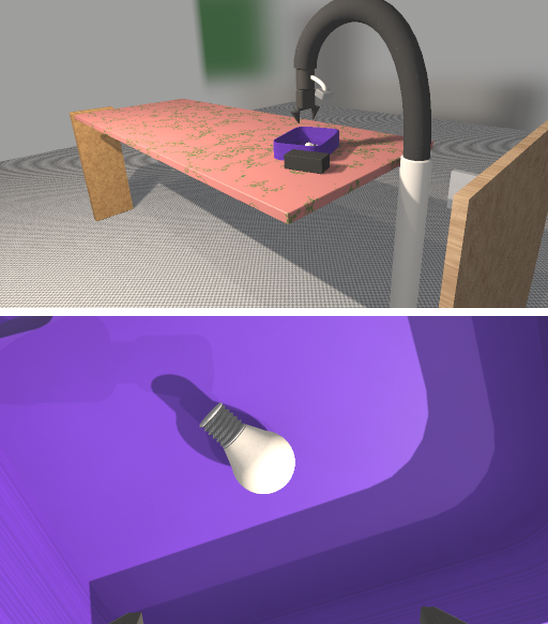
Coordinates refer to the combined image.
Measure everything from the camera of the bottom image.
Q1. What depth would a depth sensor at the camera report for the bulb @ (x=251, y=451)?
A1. 18.2 cm

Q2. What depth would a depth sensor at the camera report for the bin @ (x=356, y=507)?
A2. 21.7 cm

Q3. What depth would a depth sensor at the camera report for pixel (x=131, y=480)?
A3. 21.3 cm

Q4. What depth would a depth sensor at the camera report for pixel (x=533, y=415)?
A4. 20.0 cm

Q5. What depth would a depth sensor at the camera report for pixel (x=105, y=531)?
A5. 22.3 cm

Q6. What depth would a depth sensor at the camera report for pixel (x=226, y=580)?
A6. 23.4 cm

